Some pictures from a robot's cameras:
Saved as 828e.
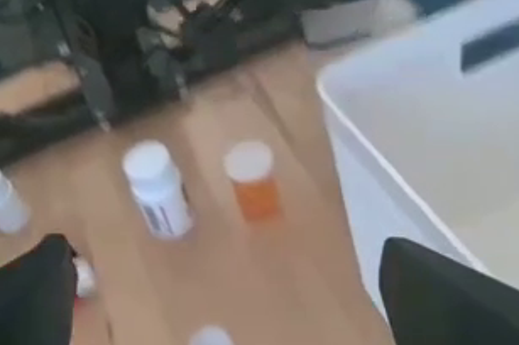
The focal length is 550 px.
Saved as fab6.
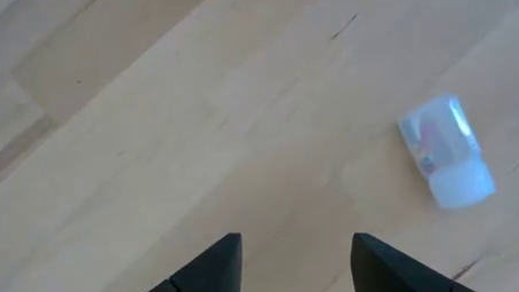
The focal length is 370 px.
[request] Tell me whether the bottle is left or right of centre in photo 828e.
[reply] left
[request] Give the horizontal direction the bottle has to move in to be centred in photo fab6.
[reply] left
